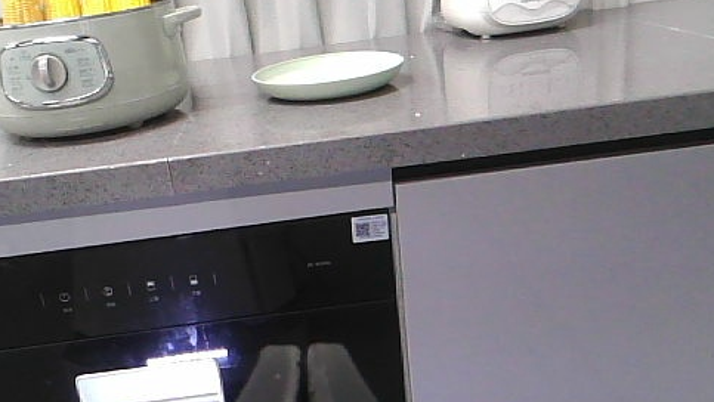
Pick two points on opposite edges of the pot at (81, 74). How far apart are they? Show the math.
True size ≈ 12.5 cm
Edges: (74, 18), (89, 132)
Size in the image = √((89 - 74)² + (132 - 18)²) = 115 px
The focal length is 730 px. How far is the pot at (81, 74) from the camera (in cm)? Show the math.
Depth = focal length · true size / size in the image = 730 · 12.5 / 115 = 79.3 cm
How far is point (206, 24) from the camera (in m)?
1.335
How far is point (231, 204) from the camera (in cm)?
77.7
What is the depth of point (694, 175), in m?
0.775
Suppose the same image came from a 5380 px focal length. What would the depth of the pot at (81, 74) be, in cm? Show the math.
Depth = focal length · true size / size in the image = 5380 · 12.5 / 115 = 584.8 cm
